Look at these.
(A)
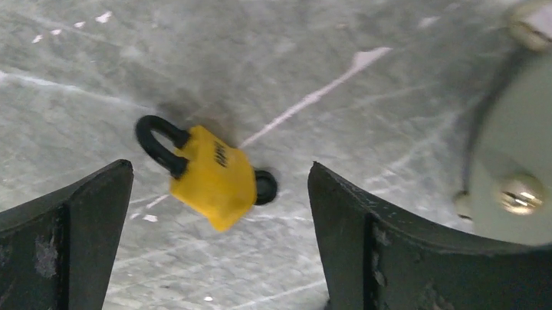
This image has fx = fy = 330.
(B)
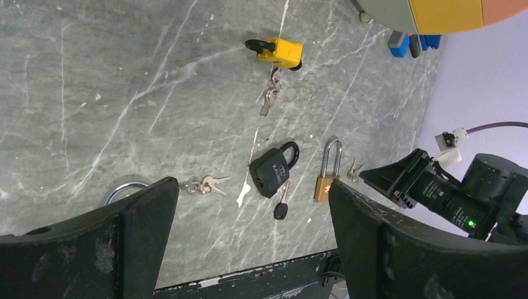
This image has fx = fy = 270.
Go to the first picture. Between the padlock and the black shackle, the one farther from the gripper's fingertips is the black shackle.
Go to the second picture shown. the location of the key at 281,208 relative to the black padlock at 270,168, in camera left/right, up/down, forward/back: 1.9 cm to the right, 6.8 cm down and 6.5 cm forward
